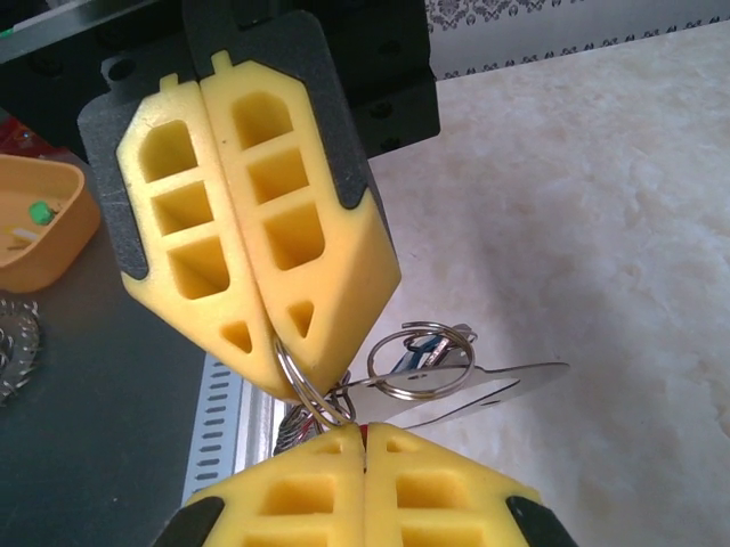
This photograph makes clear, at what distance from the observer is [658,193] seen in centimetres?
43.6

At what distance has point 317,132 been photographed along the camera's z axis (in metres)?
0.08

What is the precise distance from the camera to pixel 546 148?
0.50 metres

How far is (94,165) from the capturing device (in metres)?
0.09

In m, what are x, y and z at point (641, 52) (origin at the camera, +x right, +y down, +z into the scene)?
(0.361, -0.295, 0.580)

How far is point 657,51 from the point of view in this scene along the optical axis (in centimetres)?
57.6

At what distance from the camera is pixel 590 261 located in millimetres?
403

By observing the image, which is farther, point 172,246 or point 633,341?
point 633,341

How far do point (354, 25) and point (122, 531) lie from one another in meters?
0.39

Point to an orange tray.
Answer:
[40, 222]

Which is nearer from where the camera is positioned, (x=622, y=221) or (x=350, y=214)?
(x=350, y=214)

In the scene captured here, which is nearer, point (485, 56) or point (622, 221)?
point (622, 221)

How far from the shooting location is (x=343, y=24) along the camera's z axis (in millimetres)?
108

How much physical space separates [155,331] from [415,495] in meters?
0.43

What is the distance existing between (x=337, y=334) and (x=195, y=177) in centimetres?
3.9

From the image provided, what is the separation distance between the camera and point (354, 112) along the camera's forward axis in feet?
0.41

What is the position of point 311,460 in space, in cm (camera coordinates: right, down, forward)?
(-0.9, 3.0, 7.4)

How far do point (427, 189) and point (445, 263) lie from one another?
0.11 meters

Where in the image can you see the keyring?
(302, 382)
